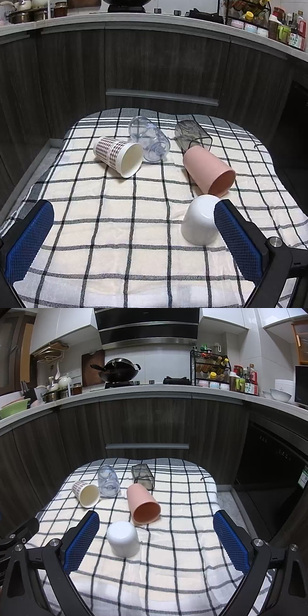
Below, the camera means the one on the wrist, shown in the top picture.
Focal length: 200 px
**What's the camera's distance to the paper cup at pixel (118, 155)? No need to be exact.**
371 millimetres.

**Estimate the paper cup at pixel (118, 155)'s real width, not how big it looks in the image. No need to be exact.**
63 millimetres.

